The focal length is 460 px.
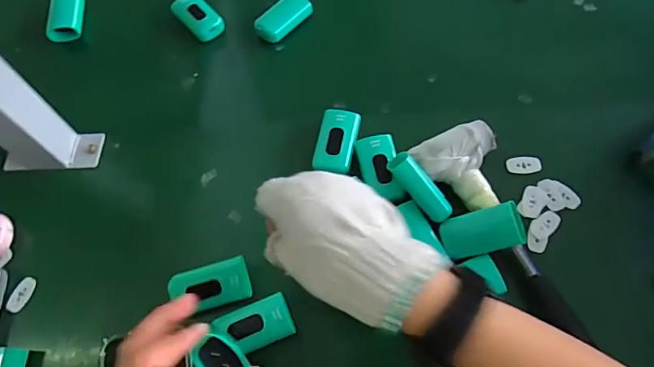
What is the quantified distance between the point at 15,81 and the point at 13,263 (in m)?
0.174

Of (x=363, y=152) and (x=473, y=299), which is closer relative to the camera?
(x=473, y=299)

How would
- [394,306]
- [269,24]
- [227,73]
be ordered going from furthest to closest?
1. [227,73]
2. [269,24]
3. [394,306]

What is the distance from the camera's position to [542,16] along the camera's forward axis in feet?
1.751

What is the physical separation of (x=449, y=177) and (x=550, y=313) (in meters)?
0.139

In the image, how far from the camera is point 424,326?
0.852 feet

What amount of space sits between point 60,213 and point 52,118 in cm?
9.8

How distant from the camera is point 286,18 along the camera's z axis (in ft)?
1.753

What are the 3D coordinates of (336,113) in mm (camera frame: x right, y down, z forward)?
(9, -69, 455)

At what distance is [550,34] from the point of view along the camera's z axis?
0.519 metres

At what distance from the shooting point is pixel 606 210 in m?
0.419

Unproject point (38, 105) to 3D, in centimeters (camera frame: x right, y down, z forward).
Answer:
(-27.1, -7.3, 43.2)

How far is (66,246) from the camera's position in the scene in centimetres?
47.7

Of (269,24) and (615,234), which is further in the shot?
(269,24)

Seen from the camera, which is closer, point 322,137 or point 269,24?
point 322,137

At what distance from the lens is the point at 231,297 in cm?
39.1

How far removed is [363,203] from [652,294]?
278 mm

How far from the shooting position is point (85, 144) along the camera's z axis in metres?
0.480

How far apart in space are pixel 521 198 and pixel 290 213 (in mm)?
239

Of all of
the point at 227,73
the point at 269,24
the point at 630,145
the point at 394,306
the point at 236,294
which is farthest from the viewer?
the point at 227,73

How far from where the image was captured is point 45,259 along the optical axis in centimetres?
46.3

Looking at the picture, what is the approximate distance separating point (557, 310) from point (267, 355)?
0.288m

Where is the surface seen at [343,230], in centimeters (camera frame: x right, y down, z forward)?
(1.0, 2.9, 28.1)
